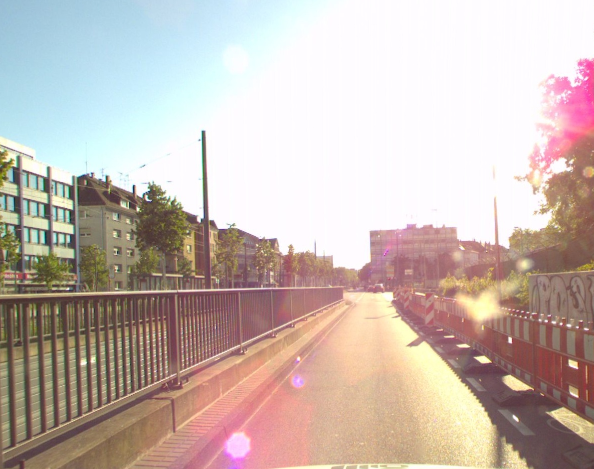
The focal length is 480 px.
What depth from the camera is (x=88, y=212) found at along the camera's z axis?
262 feet

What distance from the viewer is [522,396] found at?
5.61 meters

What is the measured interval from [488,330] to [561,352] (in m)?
3.52

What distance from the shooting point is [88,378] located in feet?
12.2

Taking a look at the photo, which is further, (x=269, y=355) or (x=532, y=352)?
(x=269, y=355)

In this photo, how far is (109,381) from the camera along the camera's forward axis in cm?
392

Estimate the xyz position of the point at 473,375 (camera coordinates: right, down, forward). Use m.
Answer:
(2.87, 2.26, 7.37)

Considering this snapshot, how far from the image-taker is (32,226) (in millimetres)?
63588

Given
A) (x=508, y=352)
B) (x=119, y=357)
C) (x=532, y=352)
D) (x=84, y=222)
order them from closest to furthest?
(x=119, y=357)
(x=532, y=352)
(x=508, y=352)
(x=84, y=222)

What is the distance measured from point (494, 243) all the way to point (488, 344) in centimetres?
1025

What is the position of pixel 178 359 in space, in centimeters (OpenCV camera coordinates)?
(-123, 133, 528)

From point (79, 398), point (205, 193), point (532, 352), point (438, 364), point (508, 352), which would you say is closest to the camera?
point (79, 398)

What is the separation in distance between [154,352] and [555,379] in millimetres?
4336

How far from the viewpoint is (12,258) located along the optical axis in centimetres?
3317

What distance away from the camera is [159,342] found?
495cm

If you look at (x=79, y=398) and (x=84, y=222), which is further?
(x=84, y=222)

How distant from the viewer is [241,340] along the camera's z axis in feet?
25.3

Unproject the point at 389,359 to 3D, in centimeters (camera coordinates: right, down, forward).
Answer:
(189, 249, 941)

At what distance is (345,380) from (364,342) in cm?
502

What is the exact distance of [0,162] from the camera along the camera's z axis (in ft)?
39.1

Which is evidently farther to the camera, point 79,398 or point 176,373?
point 176,373

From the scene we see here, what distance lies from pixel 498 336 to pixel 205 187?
854 inches

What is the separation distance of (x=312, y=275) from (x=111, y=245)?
33252 mm
